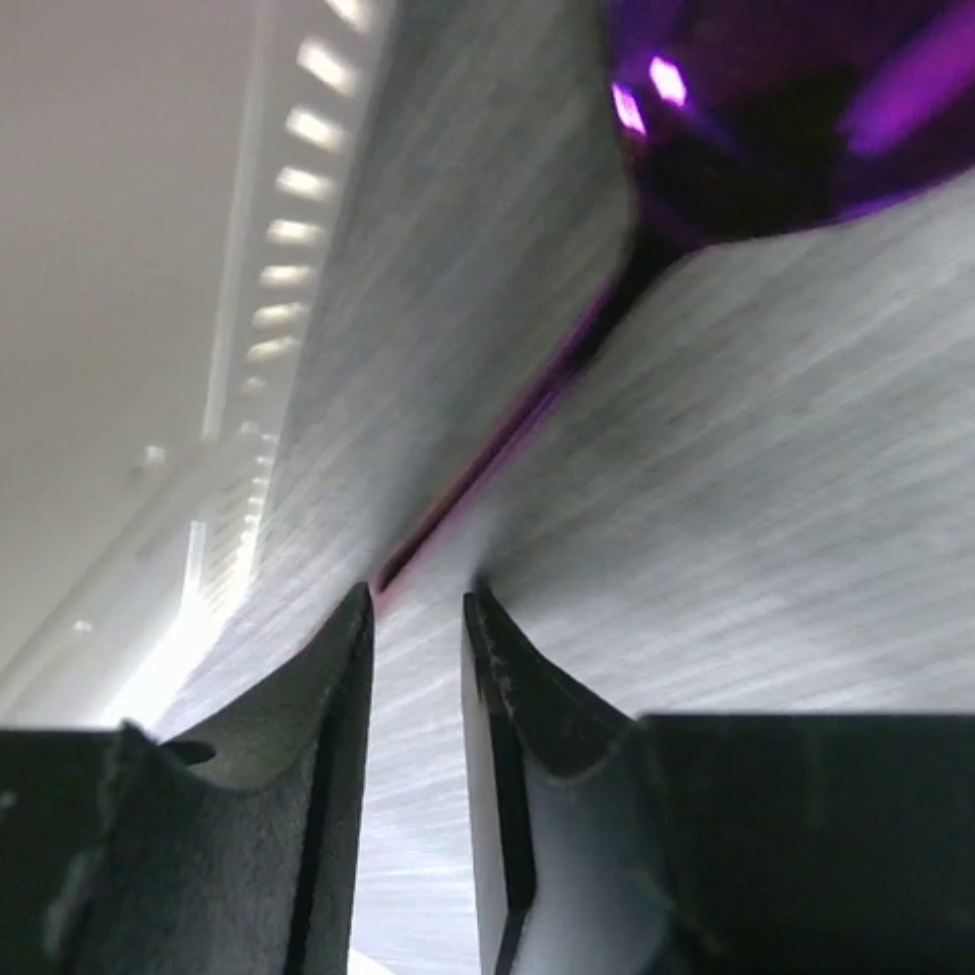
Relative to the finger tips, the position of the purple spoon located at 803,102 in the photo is higher.
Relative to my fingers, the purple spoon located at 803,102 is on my right.
